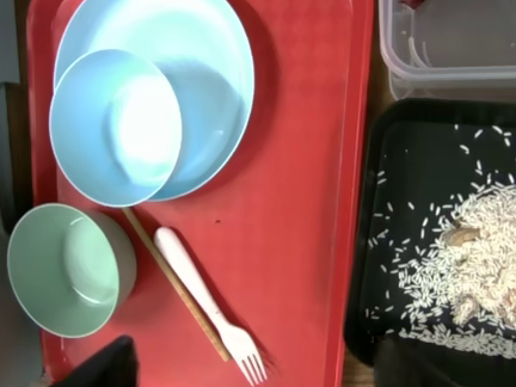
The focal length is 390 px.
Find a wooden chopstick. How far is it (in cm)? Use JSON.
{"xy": [146, 239], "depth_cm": 34.8}
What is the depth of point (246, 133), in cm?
31.5
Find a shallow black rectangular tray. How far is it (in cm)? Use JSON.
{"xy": [428, 166], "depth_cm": 28.1}
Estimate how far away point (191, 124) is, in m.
0.323
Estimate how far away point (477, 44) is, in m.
0.261
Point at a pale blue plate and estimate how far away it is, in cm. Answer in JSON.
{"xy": [183, 32], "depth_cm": 31.4}
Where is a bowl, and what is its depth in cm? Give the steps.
Pixel: (72, 263)
Endpoints: (55, 334), (83, 211)
Span in pixels = √((83 - 55)² + (334 - 211)²) = 126 px
True span ≈ 11.3 cm
Distance from the camera = focal length × true span / span in pixels = 390 × 11.3 / 126 = 35.0 cm
